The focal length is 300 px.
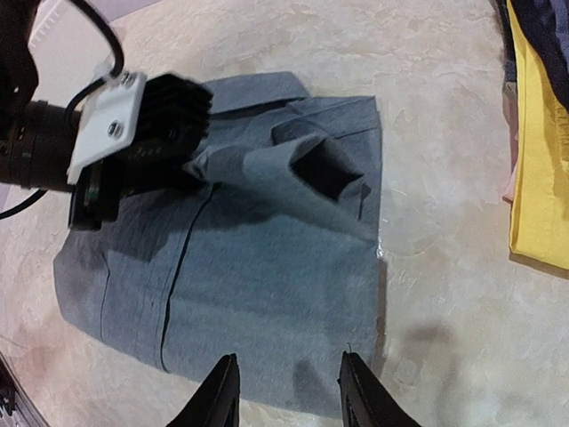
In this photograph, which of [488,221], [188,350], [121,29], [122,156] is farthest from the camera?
[121,29]

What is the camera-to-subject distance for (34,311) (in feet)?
1.03

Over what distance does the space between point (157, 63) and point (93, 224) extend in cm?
28.9

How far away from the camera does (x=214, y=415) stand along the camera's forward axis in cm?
6.1

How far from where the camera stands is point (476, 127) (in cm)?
19.0

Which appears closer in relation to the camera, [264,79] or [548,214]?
[548,214]

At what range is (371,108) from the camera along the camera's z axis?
218 mm

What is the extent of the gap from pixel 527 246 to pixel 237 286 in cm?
18.5

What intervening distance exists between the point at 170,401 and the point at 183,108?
23.0 centimetres

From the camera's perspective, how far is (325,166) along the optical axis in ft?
0.65

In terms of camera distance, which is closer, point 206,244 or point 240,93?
point 206,244

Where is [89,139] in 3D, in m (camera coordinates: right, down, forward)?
(-0.098, -0.037, 0.127)

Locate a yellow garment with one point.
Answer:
(542,150)

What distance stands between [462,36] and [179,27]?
0.37 metres

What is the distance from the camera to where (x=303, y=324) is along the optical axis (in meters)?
0.17

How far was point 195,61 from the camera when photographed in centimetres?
32.1

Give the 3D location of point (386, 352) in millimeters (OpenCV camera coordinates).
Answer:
(63, 89, 171)

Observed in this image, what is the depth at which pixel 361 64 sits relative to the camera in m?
0.24
